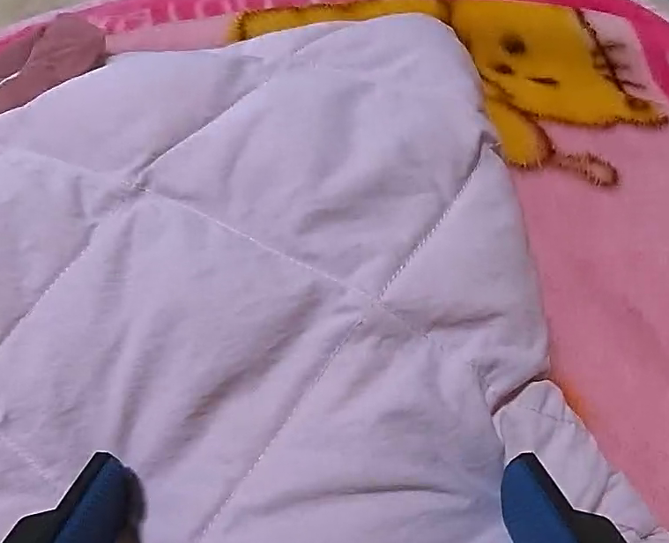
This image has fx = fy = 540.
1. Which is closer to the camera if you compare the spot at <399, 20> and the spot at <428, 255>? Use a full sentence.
Between the spot at <399, 20> and the spot at <428, 255>, the one closer to the camera is the spot at <428, 255>.
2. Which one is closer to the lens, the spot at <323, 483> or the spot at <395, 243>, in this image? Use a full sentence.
Looking at the spot at <323, 483> and the spot at <395, 243>, the camera sits closer to the spot at <323, 483>.
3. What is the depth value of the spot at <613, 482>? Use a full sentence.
The spot at <613, 482> has a depth from the camera of 10.1 centimeters.
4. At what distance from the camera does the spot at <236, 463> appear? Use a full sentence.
Relative to the camera, the spot at <236, 463> sits at a depth of 10.2 centimeters.
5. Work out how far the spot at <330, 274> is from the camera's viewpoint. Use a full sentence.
From the lens, the spot at <330, 274> is about 11.9 centimeters away.
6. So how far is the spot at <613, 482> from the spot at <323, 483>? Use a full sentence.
The distance from the spot at <613, 482> to the spot at <323, 483> is 6.4 centimeters.
